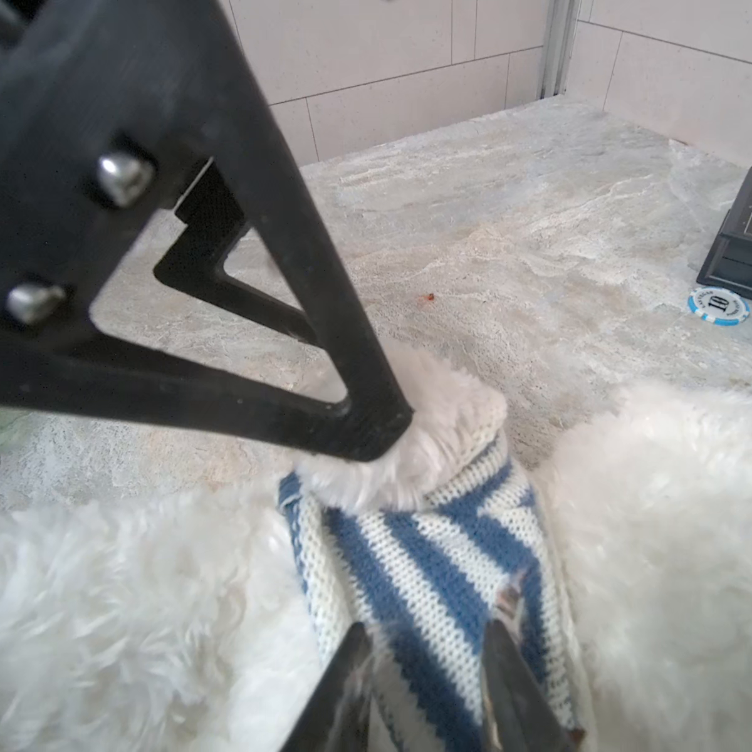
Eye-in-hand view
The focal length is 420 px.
> Along the approach direction, how far must the gripper still advance to reach the shirt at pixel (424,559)? No need to be exact.
Around 2 centimetres
> what's the side-to-side gap from the fingers to the poker chip
No need to be exact.
Right: 23 centimetres
> By how much should the gripper move forward to bring its tips level with the poker chip? No need to be exact.
Around 25 centimetres
